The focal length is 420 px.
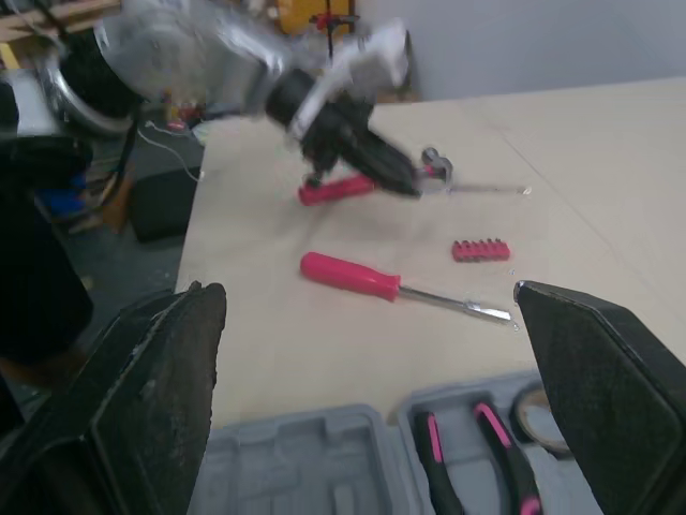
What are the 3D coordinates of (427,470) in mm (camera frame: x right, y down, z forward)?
(43, 109, 217)

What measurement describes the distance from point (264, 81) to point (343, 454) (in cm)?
25.1

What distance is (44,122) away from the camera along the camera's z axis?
11.74 inches

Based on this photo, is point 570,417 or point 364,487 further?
point 364,487

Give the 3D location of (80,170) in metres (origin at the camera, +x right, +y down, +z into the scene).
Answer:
(-0.204, -0.069, 0.328)

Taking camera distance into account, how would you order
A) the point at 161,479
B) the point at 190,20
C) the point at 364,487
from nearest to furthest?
the point at 161,479, the point at 364,487, the point at 190,20

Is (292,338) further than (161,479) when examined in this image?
Yes

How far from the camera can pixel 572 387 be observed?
78 millimetres

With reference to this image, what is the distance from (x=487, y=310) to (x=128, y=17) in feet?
1.03

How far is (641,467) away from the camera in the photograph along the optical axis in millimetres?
61

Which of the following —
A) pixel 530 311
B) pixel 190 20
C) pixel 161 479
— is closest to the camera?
pixel 161 479

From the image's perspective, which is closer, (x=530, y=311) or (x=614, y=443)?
(x=614, y=443)

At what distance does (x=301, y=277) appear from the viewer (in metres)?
0.36

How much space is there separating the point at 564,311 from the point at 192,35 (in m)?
0.29

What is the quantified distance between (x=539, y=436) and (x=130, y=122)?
35.5 cm

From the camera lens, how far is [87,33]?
0.29 metres

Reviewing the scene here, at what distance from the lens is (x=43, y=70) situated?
0.29 meters

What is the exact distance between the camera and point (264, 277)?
14.35 inches

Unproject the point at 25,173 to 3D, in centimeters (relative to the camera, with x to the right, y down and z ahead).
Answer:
(-23.3, -6.3, 30.8)

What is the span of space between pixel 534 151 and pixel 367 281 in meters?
0.31

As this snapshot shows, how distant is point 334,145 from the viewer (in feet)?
1.04

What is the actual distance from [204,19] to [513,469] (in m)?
0.33

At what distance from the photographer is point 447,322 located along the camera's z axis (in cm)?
31.6
